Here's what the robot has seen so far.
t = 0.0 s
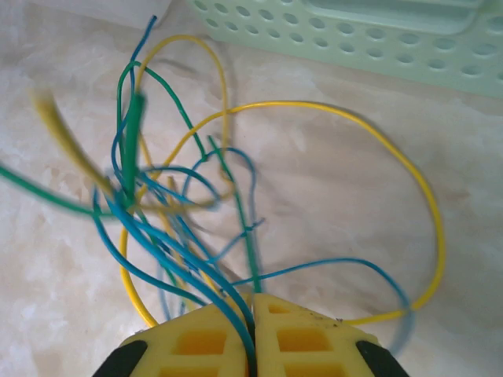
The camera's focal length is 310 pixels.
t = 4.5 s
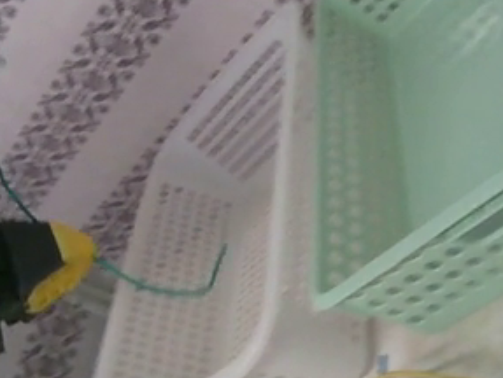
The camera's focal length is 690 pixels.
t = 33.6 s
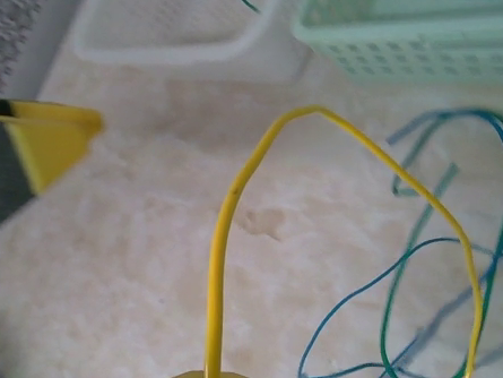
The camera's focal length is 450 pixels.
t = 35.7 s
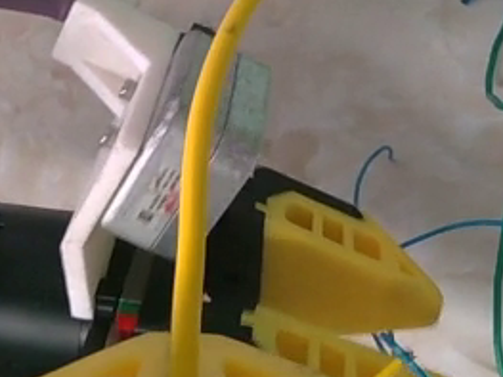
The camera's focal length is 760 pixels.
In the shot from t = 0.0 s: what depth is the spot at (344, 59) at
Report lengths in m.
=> ~0.175 meters.
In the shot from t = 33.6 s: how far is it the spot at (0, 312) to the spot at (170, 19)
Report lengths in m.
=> ~0.434 meters.
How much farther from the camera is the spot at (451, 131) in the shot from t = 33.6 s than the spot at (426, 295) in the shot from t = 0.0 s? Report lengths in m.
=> 0.184 meters.
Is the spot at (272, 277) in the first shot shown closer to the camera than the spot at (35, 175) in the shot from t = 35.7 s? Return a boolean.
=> True
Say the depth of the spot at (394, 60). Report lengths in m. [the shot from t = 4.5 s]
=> ~0.596 meters.
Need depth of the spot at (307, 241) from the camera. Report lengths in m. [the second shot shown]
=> ~0.425 meters.
